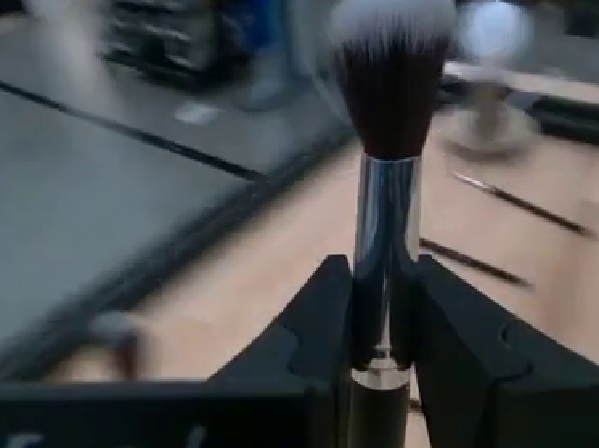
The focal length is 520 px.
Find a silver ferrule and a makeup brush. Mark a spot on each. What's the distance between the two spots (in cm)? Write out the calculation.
Silver ferrule: pixel (387, 193), depth ≈ 8.6 cm
Makeup brush: pixel (395, 13), depth ≈ 7.7 cm
Gap in the image plane ≈ 2.7 cm
Depth gap = 8.6 - 7.7 = 0.9 cm
Straight-line distance = √(gap in the image plane² + depth gap²) = √(2.7² + 0.9²) = 2.8 cm
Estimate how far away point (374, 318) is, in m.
0.09
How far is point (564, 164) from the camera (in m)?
0.54
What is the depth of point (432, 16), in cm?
7.8
